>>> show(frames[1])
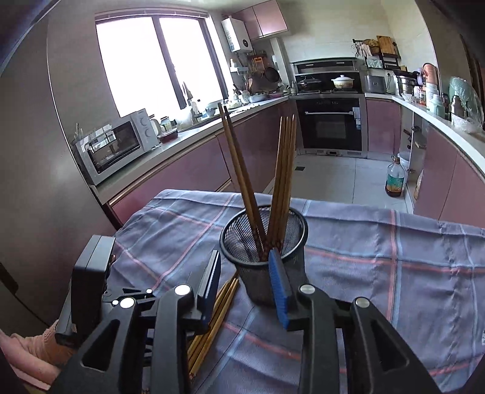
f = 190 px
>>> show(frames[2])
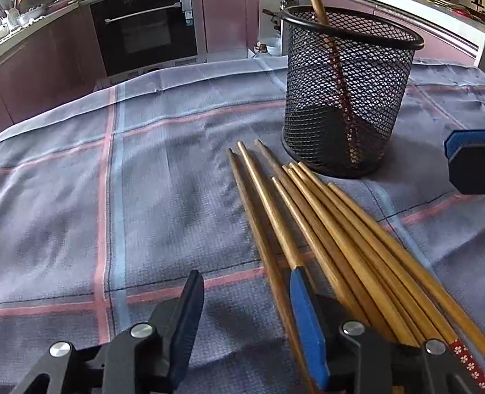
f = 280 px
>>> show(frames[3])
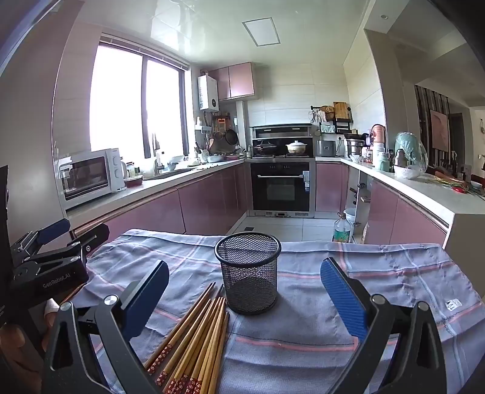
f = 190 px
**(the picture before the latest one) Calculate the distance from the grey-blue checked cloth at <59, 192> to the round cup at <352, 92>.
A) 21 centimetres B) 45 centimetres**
A) 21 centimetres

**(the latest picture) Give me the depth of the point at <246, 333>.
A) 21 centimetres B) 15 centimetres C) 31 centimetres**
A) 21 centimetres

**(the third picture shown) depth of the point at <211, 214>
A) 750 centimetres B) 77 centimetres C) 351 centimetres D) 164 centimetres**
D) 164 centimetres

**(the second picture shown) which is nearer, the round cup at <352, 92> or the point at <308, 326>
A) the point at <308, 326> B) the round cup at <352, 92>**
A) the point at <308, 326>

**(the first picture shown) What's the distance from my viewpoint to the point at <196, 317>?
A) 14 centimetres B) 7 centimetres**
B) 7 centimetres

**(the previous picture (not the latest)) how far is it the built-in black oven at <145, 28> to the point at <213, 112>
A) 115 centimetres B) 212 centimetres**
B) 212 centimetres

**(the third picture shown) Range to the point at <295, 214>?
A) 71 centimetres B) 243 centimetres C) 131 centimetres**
B) 243 centimetres

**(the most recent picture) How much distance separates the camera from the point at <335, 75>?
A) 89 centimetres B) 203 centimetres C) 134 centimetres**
B) 203 centimetres

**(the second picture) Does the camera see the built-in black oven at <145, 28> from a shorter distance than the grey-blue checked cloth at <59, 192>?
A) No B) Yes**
A) No

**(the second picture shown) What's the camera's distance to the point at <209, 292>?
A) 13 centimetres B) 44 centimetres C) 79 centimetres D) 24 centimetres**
A) 13 centimetres

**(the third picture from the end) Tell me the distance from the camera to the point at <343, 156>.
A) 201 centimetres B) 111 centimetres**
A) 201 centimetres

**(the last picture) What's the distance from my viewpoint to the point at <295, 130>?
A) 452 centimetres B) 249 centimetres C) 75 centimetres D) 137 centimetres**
B) 249 centimetres

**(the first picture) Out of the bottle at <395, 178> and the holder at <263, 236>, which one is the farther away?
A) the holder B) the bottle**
B) the bottle

